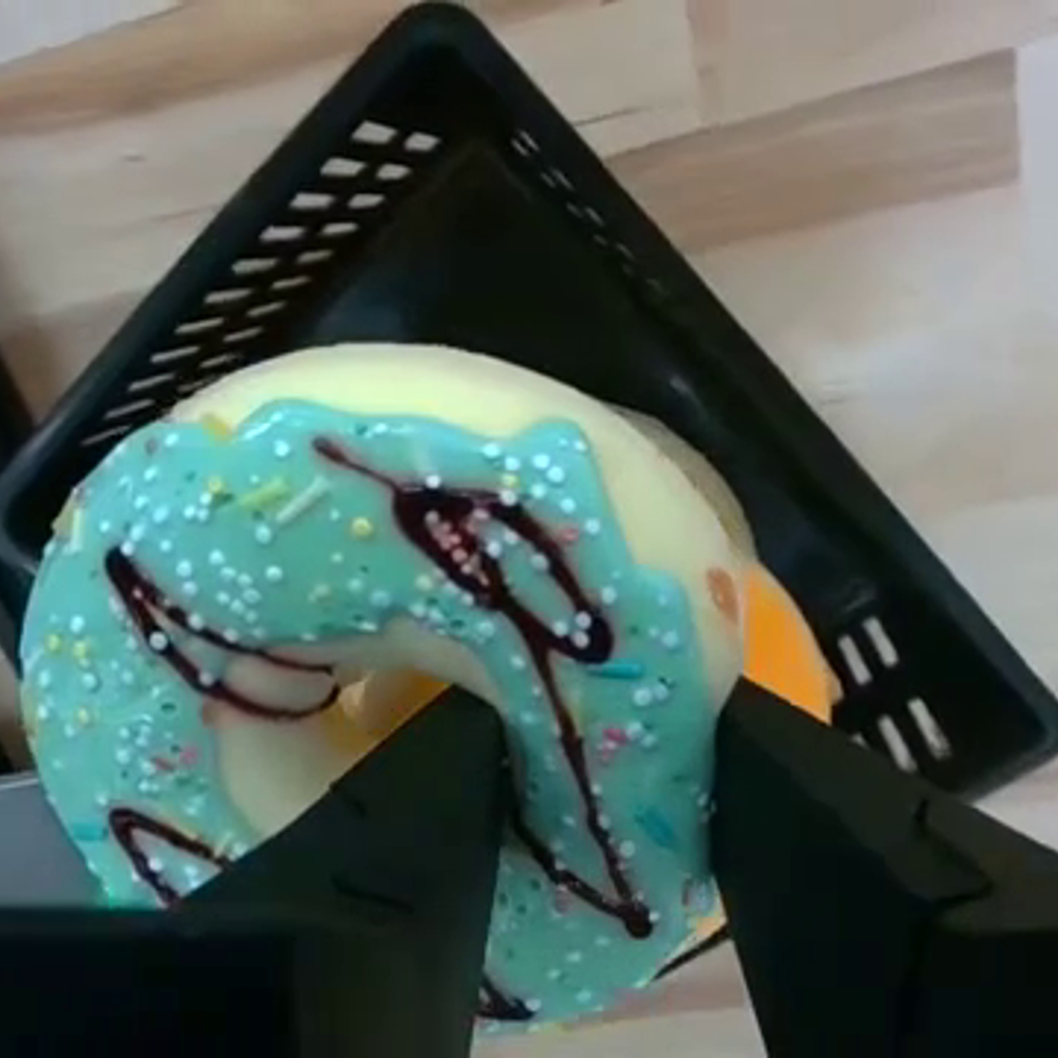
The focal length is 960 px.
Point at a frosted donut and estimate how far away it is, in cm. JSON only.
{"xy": [386, 509], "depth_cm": 8.4}
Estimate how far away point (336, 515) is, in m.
0.084
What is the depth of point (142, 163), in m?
0.174
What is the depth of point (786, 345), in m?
0.180
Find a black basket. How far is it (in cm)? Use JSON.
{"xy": [433, 221], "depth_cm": 17.4}
